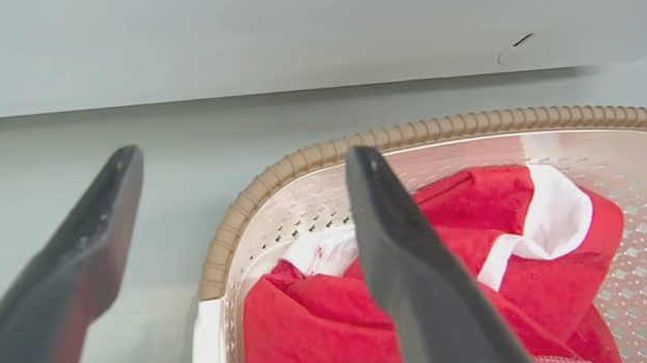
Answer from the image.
the depth at the spot at pixel (643, 338)? Give it in inches.
~13.0 inches
Measure the spot at pixel (467, 187) to the spot at pixel (643, 338), straight line. Give it in inches.
~5.6 inches
Camera-to-spot at pixel (467, 187) range? Give it in inches.
~11.8 inches
depth of the spot at pixel (513, 259)
Give it in inches.
~11.9 inches
How far into the scene is the spot at pixel (633, 361), counting from the camera? Give it in inches.
~13.1 inches
What is the depth value of the spot at pixel (520, 155)? Give it in inches.
~12.2 inches
